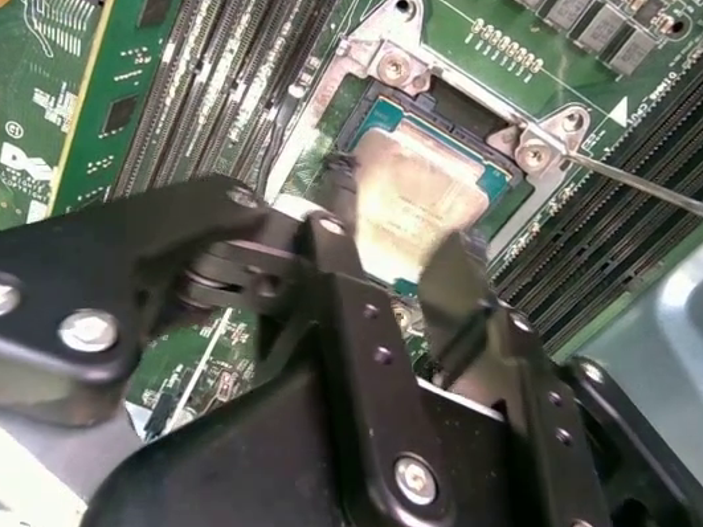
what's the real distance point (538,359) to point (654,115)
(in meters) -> 0.085 meters
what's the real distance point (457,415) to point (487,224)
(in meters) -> 0.090 meters
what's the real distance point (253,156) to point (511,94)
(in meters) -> 0.075 meters
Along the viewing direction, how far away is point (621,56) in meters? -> 0.129 meters
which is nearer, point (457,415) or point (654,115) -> Point (457,415)
